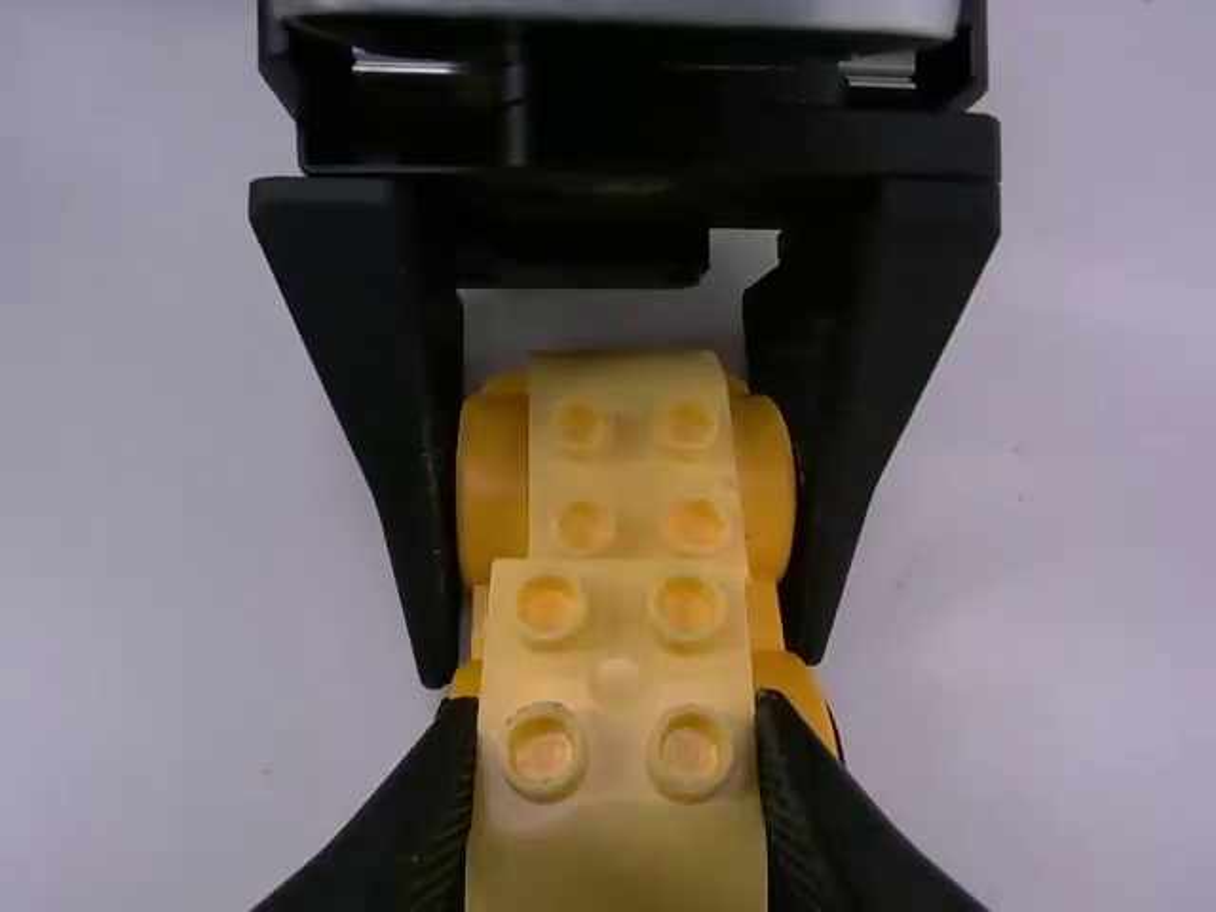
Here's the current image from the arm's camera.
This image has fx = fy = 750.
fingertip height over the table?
4.0 cm

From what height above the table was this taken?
14.1 cm

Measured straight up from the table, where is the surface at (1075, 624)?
0.0 cm

